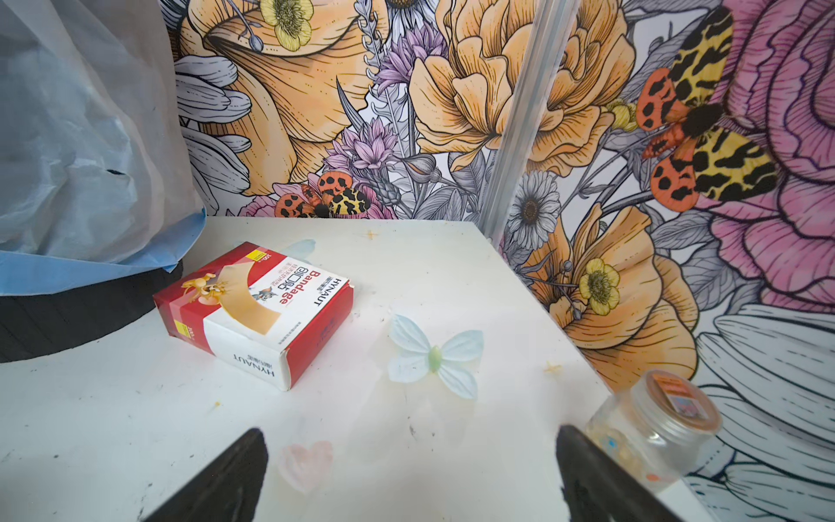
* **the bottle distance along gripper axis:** 5.4 centimeters
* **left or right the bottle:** Right
